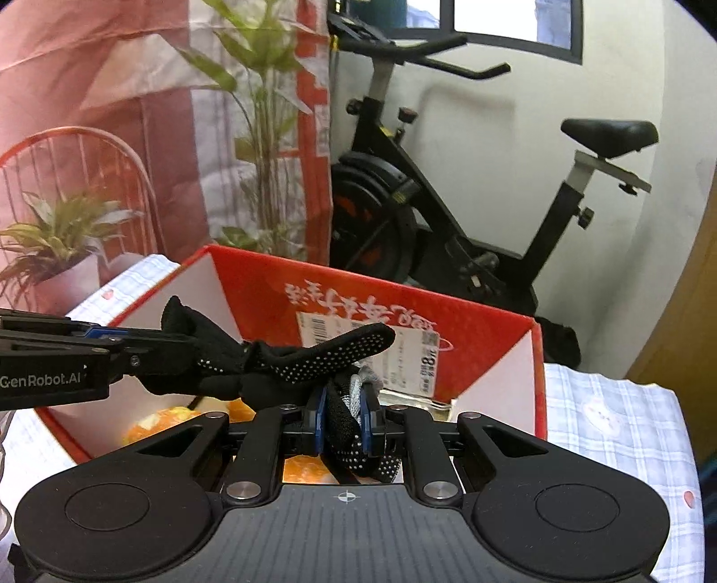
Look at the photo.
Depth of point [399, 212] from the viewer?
Point [399, 212] sits about 107.5 centimetres away.

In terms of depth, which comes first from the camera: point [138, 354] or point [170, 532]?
Point [170, 532] sits closer.

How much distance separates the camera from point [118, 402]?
Estimated at 22.6 centimetres.

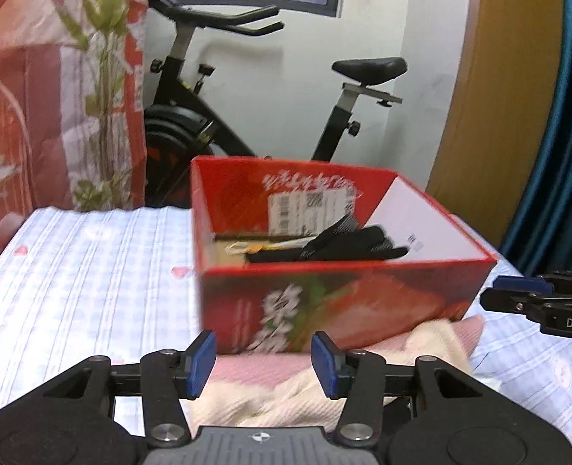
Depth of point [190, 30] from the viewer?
Point [190, 30] sits about 81.2 centimetres away.

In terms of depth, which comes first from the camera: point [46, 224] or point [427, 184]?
Point [46, 224] sits closer.

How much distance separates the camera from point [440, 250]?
Estimated at 34.2 centimetres.

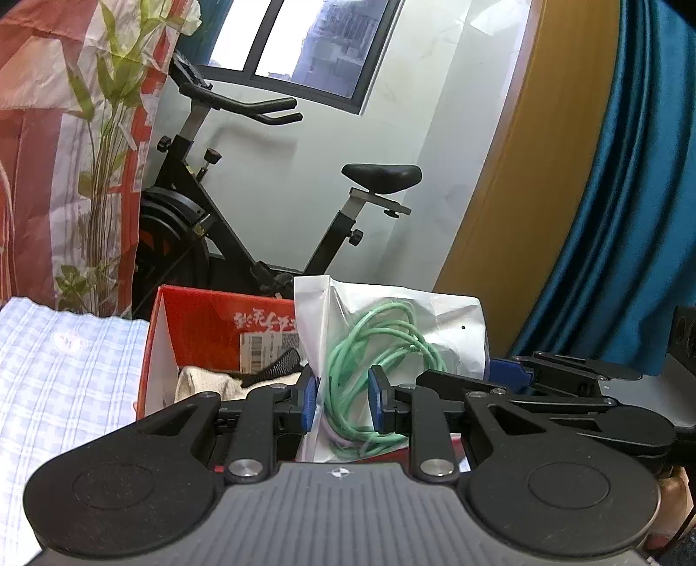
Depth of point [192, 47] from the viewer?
Point [192, 47] sits about 107.8 centimetres away.

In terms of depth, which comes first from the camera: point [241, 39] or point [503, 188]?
Point [503, 188] sits closer.

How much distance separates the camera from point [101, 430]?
Estimated at 23.6 centimetres.

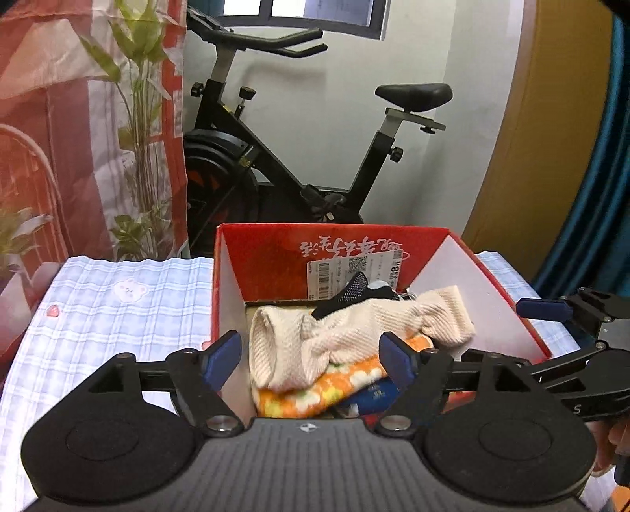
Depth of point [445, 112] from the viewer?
Point [445, 112] sits about 90.7 centimetres away.

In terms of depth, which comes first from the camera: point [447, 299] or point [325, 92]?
Point [447, 299] sits closer.

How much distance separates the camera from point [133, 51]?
Estimated at 40.7 centimetres.

